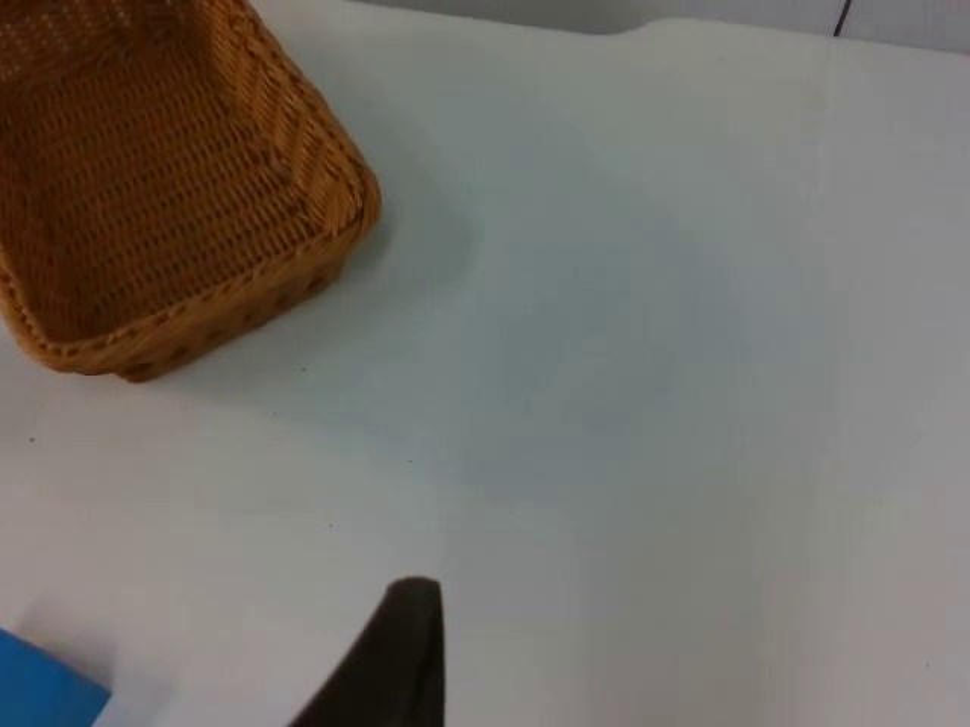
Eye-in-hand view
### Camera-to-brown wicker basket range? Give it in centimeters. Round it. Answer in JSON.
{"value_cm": 56}

